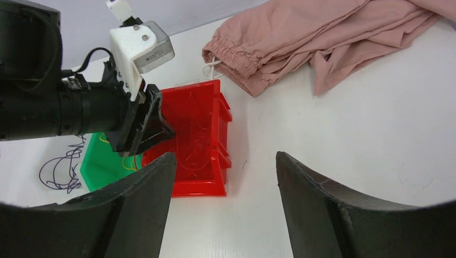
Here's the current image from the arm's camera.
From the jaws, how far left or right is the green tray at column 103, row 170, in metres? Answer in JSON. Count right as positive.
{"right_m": -0.220}
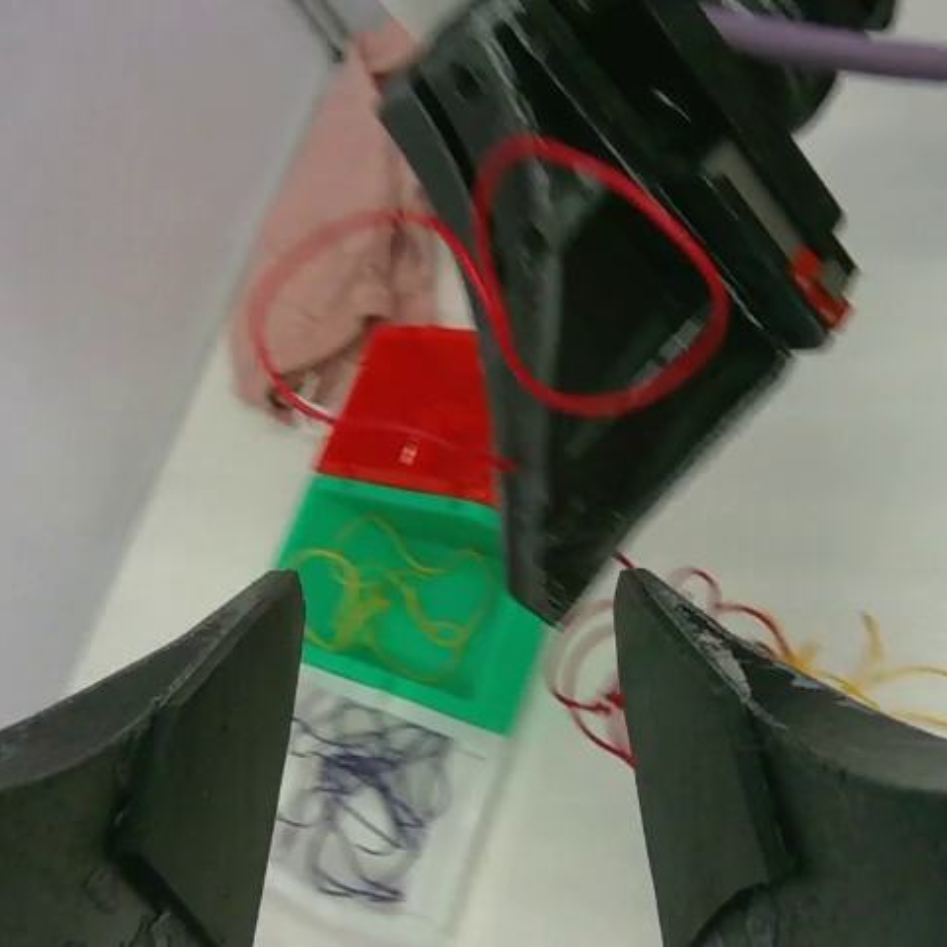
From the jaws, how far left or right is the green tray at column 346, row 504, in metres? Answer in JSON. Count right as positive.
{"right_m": -0.079}
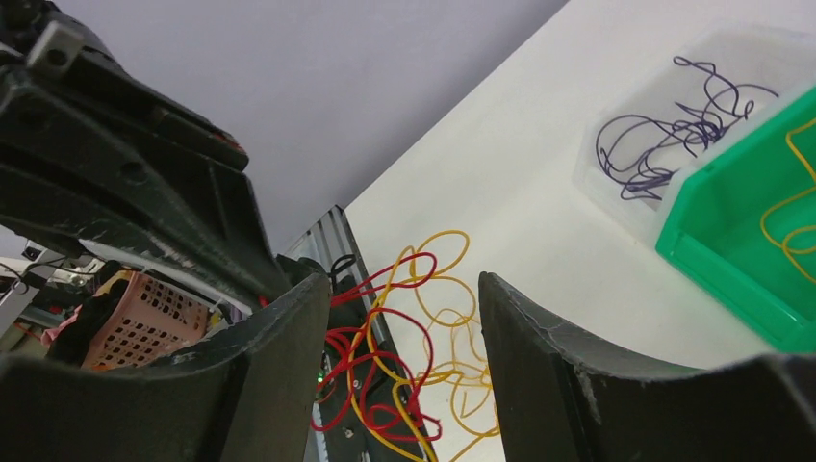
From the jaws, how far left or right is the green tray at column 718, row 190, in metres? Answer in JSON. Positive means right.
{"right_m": 0.229}
